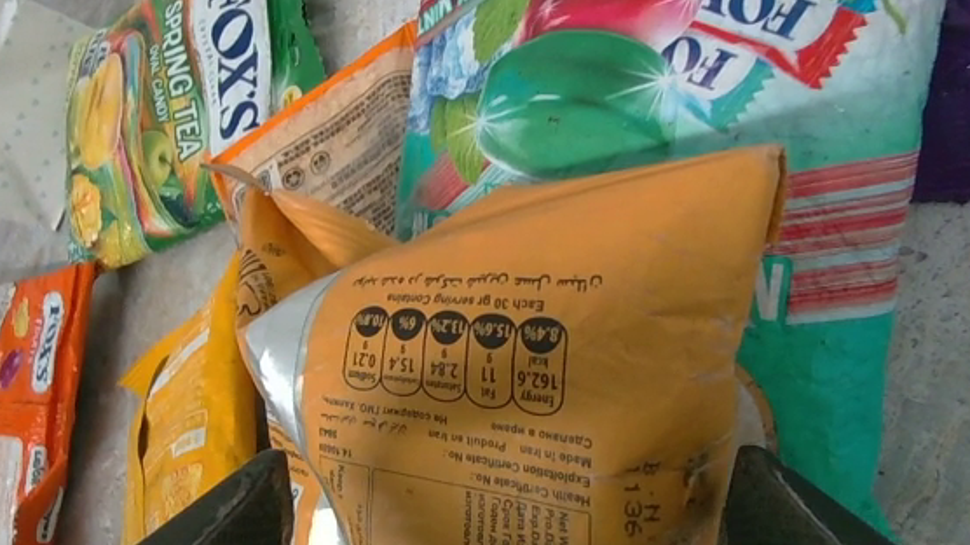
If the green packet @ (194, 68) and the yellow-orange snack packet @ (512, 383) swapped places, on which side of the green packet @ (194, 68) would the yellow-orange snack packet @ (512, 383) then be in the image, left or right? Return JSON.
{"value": "left"}
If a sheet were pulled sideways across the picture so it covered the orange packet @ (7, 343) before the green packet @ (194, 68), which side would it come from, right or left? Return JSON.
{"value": "left"}
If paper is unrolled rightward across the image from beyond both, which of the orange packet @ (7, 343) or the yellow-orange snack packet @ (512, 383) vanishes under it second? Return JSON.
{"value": "the yellow-orange snack packet"}
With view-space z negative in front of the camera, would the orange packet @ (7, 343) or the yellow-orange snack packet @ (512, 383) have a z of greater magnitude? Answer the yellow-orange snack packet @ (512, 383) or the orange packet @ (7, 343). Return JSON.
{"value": "the orange packet"}
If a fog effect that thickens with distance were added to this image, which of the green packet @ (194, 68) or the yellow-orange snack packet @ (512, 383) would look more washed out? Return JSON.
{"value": "the green packet"}
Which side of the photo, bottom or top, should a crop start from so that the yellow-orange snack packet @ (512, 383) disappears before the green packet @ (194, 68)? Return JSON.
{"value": "bottom"}
